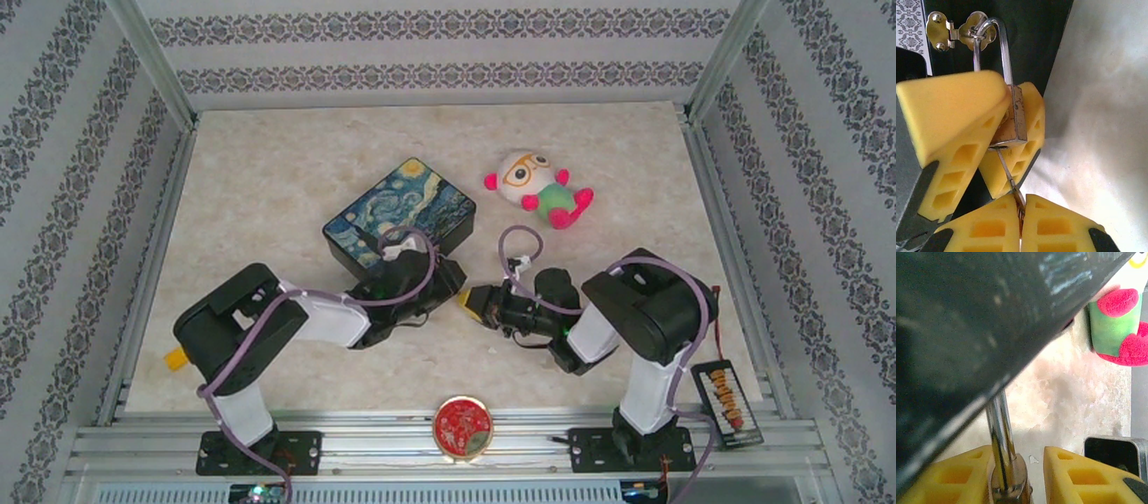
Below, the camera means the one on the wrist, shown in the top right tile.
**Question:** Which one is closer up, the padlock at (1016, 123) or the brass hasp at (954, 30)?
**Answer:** The padlock.

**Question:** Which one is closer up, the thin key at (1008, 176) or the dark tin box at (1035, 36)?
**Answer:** The thin key.

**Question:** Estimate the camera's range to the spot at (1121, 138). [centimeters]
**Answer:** 9.5 cm.

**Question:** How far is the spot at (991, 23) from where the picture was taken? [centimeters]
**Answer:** 10.9 cm.

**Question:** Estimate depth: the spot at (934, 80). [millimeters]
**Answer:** 74 mm.

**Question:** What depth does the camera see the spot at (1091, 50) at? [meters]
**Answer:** 0.111 m.

